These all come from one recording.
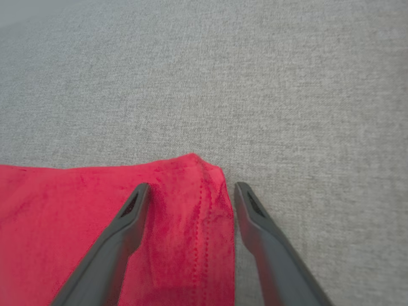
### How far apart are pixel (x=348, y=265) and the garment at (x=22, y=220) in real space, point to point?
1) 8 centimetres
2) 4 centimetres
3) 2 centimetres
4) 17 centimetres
4

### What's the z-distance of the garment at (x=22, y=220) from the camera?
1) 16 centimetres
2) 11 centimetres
2

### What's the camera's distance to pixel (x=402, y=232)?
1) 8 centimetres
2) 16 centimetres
1

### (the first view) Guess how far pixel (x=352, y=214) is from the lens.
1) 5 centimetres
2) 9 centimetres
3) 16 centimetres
2

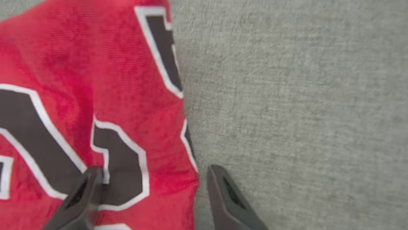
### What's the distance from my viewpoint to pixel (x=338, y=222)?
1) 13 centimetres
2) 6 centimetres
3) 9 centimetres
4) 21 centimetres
3

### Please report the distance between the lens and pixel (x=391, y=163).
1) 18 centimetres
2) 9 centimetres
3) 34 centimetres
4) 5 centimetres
2

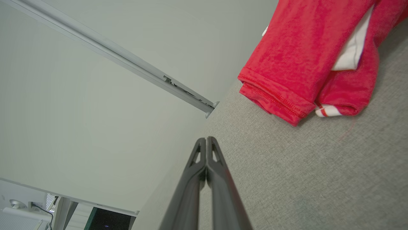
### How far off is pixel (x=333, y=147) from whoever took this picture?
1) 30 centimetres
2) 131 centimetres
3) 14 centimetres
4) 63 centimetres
3

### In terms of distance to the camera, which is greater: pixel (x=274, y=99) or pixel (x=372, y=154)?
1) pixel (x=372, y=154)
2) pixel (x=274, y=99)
2

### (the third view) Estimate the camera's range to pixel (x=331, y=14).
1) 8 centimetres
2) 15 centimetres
2

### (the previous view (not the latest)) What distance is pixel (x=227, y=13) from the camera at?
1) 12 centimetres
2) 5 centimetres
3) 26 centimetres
1

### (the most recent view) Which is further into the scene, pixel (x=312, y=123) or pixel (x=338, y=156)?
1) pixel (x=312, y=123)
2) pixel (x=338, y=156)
1

